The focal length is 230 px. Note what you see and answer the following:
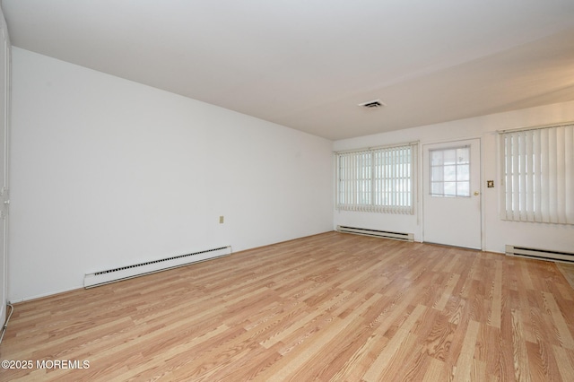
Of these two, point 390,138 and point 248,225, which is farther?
point 390,138

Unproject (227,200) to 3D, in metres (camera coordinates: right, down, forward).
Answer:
(-1.06, 0.17, 4.18)

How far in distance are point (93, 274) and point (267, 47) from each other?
10.6 ft

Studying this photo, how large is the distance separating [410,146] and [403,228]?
6.06 feet

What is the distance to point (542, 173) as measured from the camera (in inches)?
153

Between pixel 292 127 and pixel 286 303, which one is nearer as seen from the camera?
pixel 286 303

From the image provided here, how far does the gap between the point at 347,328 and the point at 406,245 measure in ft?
11.7

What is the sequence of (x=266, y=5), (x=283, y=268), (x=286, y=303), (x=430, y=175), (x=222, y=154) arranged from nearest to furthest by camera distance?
(x=266, y=5) → (x=286, y=303) → (x=283, y=268) → (x=222, y=154) → (x=430, y=175)

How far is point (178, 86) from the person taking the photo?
10.7ft

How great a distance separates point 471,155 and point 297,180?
350 cm

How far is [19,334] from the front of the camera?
1.86 m

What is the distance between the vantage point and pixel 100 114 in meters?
2.87

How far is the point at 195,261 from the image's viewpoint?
368 centimetres

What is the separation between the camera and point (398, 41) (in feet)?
7.37

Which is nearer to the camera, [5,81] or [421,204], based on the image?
[5,81]

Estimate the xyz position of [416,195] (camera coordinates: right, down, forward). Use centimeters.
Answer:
(286, 11, 517)

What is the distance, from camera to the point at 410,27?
2.05 meters

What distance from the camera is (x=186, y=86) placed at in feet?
10.7

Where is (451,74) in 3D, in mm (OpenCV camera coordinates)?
(1993, -1407, 2842)

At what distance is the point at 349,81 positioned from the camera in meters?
3.06

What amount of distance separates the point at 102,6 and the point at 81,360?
2.62 metres

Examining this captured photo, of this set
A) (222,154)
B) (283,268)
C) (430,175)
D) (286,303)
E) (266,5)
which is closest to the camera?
(266,5)

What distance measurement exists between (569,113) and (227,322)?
18.9 ft
